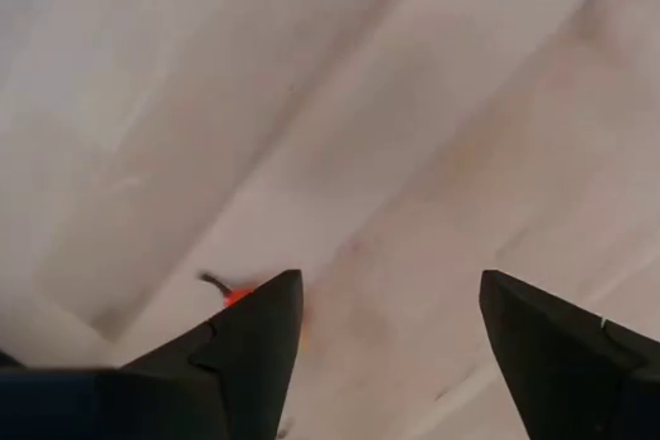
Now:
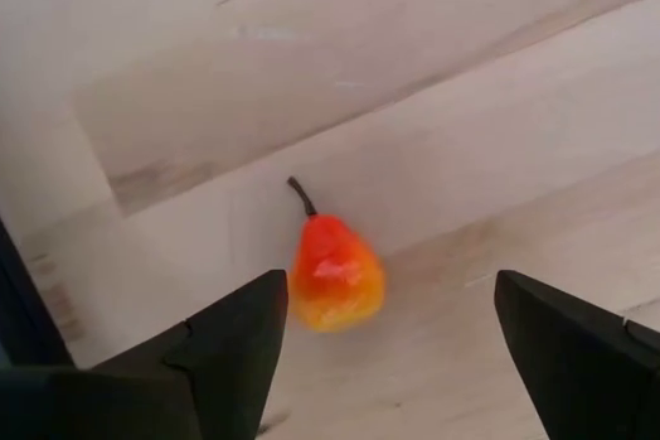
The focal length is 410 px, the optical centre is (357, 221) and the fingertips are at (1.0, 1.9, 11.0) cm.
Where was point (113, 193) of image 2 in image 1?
[97, 331]
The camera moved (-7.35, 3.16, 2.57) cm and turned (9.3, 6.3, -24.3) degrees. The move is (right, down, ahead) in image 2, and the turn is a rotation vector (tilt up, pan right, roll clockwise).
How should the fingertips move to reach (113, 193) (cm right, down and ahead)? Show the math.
Same point in image 1: (97, 331)
Lens distortion: small
With the camera's turn undone = (97, 331) rotated by (-9.3, -6.3, 24.3) degrees = (-23, 272)
Disparity in x = -23 − 113 = -136 px
Pixels from centre = -23 − 357 = -380 px
Depth = (focal length × move right − pixels from centre × move ahead) ÷ disparity = (410 × (-7.35) − (-380) × 2.57) ÷ (-136) = (-3013.5 − (-976.6)) ÷ (-136) = -2036.9 ÷ (-136) = 15.0 cm
Right of the camera = (x − centre x) × depth ÷ focal length = (113 − 357) × 15.0 ÷ 410 = -8.9 cm
Down from the camera = (y − centre y) × depth ÷ focal length = (193 − 221) × 15.0 ÷ 410 = -1.0 cm
Offset = (right, down, depth) − fingertips = (-8.9, -1.0, 15.0) − (1.0, 1.9, 11.0) = (-9.9, -2.9, 4.0) cm
Between the fingers? no
